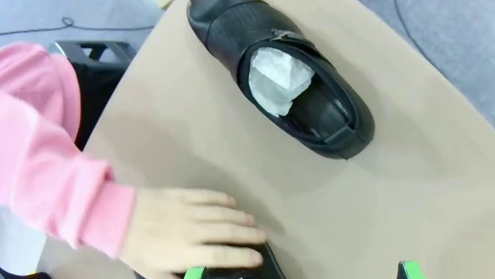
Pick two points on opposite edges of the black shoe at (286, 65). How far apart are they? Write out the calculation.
Physical span: about 7.7 cm
Endpoints: (249, 99), (311, 43)
Apparent span = sqrt((311 - 249)^2 + (99 - 43)^2) = 84 px
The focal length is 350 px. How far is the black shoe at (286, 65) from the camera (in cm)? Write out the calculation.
Depth = focal length * physical span / apparent span = 350 * 7.7 / 84 = 32.1 cm
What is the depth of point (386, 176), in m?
0.367
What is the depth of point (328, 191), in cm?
38.8
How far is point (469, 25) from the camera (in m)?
1.052
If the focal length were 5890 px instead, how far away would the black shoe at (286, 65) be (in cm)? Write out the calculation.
Depth = focal length * physical span / apparent span = 5890 * 7.7 / 84 = 539.9 cm
